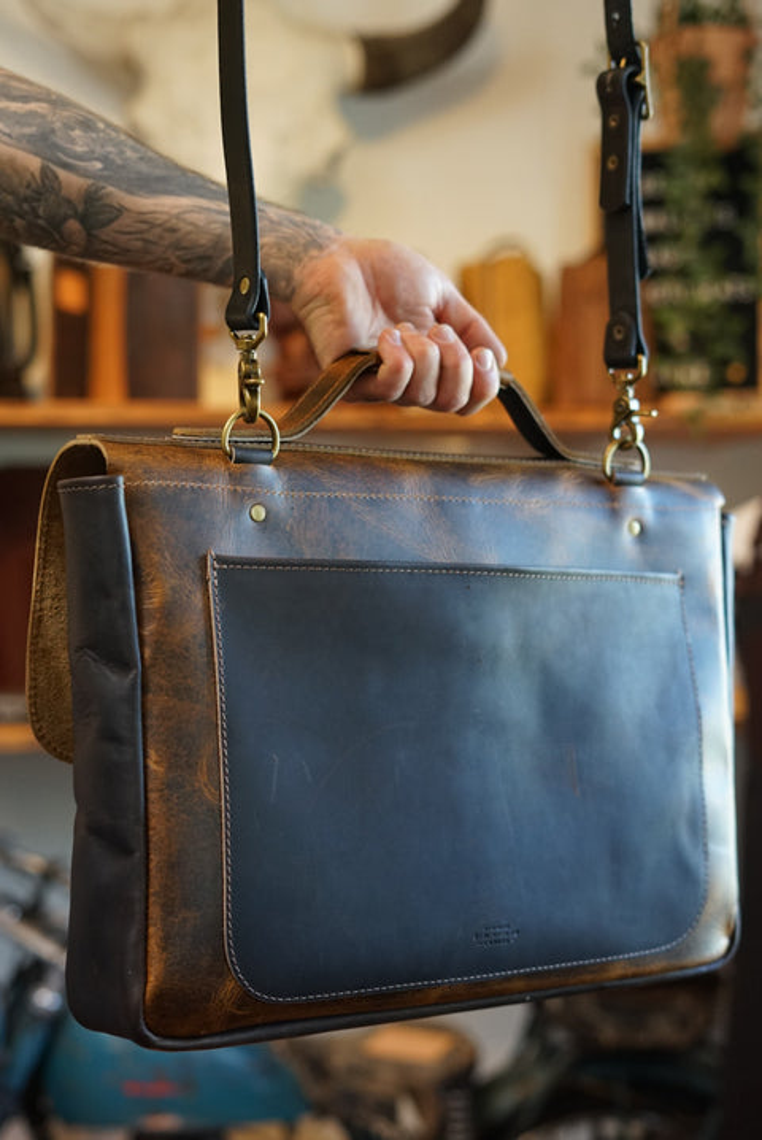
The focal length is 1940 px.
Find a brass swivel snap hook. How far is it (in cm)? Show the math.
Position in the image: (251, 389)
Opposite edges: (257, 313), (270, 461)
Size in the image = √((270 - 257)² + (461 - 313)²) = 149 px
Actual size ≈ 7.5 cm
Distance = focal length × actual size / size in the image = 1940 × 7.5 / 149 = 97.7 cm
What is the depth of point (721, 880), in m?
1.126
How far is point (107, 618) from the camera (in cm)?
94.3
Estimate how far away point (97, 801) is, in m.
0.942
